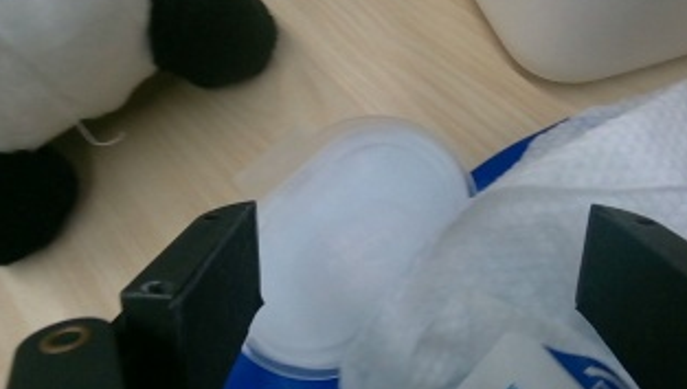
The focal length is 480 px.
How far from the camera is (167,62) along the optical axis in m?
0.193

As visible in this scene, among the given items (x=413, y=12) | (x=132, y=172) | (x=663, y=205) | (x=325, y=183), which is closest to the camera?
(x=663, y=205)

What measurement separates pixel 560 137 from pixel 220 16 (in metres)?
0.137

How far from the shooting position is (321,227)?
5.97 inches

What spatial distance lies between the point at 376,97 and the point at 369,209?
84 mm

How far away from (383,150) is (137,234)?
11.2 cm

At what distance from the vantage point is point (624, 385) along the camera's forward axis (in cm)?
8.2

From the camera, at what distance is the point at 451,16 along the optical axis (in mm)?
236

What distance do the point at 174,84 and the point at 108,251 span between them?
0.274 feet

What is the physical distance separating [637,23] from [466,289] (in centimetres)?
13.7

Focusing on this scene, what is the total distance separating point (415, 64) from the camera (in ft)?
0.740

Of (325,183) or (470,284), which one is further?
(325,183)

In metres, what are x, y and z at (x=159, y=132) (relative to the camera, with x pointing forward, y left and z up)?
(0.221, 0.083, 0.028)

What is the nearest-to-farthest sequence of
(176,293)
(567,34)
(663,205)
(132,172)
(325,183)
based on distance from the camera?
1. (176,293)
2. (663,205)
3. (325,183)
4. (567,34)
5. (132,172)

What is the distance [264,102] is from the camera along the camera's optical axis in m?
0.223

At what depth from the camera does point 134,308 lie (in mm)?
68

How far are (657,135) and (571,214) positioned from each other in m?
0.033

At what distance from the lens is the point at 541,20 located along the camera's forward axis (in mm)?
184

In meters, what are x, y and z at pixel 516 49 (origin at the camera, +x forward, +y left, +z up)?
(0.207, -0.077, 0.064)

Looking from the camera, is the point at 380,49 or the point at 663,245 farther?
the point at 380,49

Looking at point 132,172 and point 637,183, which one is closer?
point 637,183

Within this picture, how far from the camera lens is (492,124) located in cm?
20.9

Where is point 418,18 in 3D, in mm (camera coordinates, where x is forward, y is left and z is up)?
(237, -38, 88)
